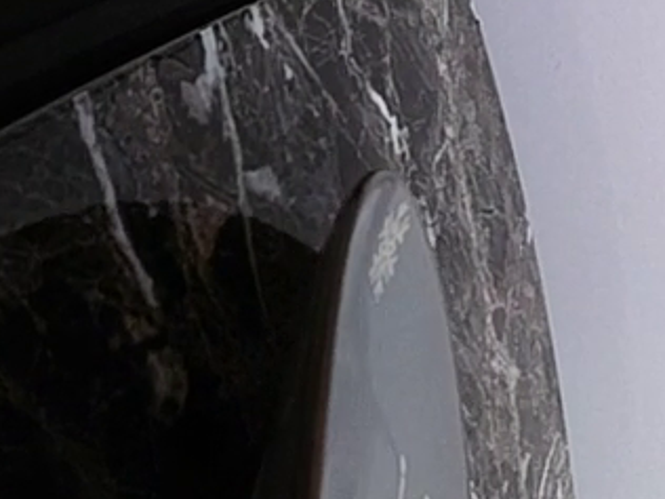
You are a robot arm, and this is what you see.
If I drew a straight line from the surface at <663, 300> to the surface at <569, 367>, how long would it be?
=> 7.5 centimetres
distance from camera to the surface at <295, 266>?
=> 18.6 centimetres
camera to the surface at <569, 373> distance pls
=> 42.5 centimetres
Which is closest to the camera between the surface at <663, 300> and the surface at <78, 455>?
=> the surface at <78, 455>
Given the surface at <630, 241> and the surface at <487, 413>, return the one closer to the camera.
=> the surface at <487, 413>
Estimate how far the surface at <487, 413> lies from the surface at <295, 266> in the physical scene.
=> 15.2 centimetres
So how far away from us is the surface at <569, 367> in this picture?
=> 42.3 centimetres
